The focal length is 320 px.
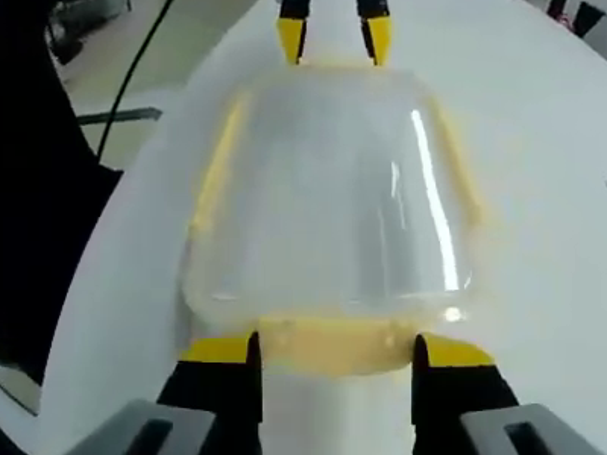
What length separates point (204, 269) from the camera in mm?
219

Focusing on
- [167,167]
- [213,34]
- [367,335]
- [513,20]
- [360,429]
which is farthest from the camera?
[213,34]

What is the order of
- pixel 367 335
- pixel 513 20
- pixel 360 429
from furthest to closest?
1. pixel 513 20
2. pixel 360 429
3. pixel 367 335

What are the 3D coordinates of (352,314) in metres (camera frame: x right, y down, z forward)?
(0.031, 0.057, 0.200)

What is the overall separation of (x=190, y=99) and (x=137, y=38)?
10.311 ft

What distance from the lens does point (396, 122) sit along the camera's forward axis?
309 mm

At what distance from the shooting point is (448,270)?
21.6 cm

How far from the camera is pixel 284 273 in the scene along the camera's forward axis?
221mm

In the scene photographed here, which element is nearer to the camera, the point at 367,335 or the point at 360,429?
the point at 367,335

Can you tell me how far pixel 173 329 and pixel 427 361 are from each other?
0.539ft

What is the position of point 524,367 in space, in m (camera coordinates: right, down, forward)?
(0.147, 0.102, 0.166)

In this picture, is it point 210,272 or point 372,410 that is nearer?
point 372,410

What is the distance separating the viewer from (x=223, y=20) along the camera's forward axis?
2596 mm

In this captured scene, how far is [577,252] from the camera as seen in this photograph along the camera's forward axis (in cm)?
21.6

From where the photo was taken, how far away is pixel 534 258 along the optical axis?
0.216 m

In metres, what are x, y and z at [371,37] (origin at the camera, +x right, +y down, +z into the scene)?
(0.051, -0.151, 0.218)

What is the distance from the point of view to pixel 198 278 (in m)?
0.214

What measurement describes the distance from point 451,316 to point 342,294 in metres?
0.077

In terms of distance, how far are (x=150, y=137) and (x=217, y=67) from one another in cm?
16.2

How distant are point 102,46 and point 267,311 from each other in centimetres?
369.5

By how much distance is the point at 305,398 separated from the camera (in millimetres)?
169

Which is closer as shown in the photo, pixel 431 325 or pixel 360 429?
pixel 360 429

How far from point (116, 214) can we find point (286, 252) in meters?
0.158
